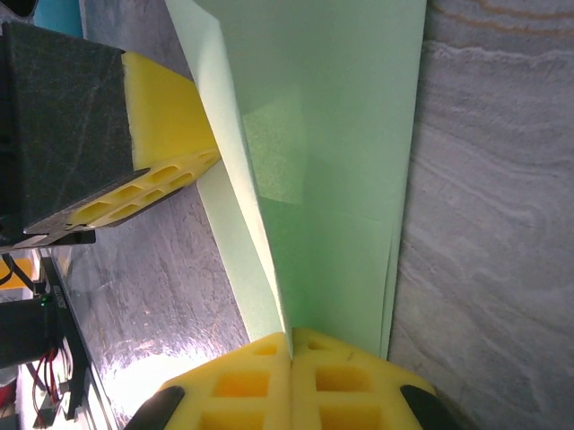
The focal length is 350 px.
sideways offset the paper at x=311, y=114 vs gripper
Report lengths in cm. Leave out the unit. Positive means right.
0.5
State the up/down offset of the paper at x=311, y=114 from the gripper's pointing line in the gripper frame. Report lengths in cm. Leave out the unit. Use signs: + is down.
-5.6
How far to go forward till I'm level with the paper at x=311, y=114 (cm)? Leave out the unit.
2.9
